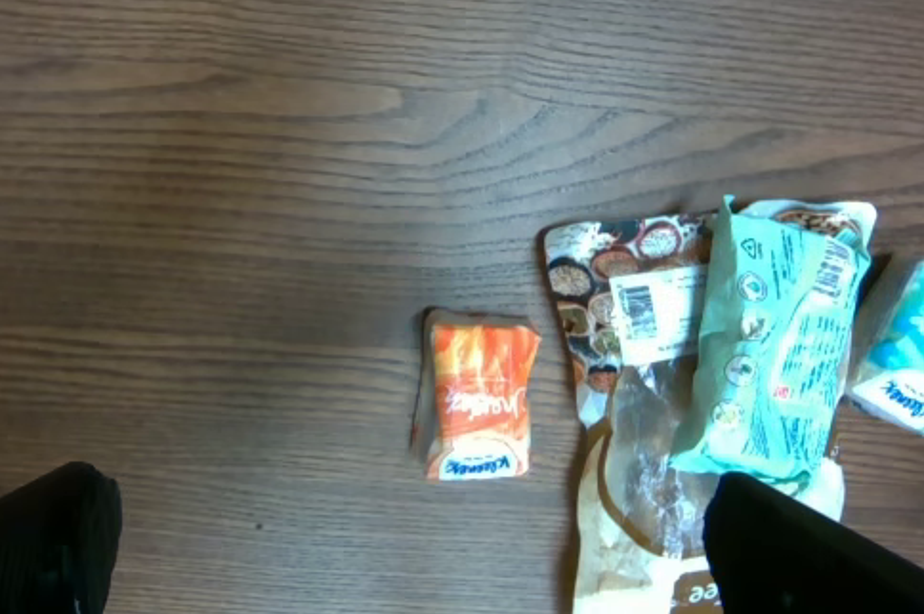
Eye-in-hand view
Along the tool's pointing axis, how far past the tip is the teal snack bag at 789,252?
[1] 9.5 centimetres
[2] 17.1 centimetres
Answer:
[2]
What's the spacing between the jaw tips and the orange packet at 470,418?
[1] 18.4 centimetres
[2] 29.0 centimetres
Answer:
[1]
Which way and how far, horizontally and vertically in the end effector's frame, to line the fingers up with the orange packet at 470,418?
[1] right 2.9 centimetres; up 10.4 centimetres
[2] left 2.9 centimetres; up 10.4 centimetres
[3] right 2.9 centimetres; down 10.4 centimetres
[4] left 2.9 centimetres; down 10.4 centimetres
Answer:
[3]
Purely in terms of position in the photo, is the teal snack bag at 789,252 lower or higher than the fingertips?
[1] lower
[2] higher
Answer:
[2]
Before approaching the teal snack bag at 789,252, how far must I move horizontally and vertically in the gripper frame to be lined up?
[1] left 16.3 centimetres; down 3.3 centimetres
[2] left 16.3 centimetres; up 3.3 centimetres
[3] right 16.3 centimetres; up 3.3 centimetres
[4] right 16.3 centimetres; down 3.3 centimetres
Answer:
[4]
